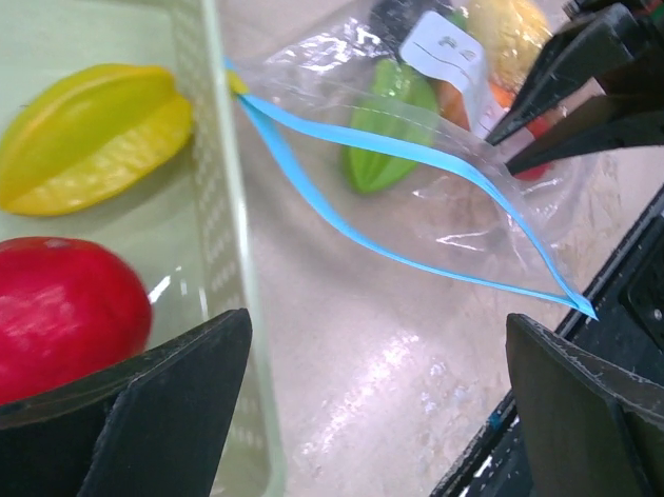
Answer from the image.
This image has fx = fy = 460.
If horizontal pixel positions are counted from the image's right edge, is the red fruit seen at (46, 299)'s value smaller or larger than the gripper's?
larger
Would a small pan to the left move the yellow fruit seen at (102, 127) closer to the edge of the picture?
no
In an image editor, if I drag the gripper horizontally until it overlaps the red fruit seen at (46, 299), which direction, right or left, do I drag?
left
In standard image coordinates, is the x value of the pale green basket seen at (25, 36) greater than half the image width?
no
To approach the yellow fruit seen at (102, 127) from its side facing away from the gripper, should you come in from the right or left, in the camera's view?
left
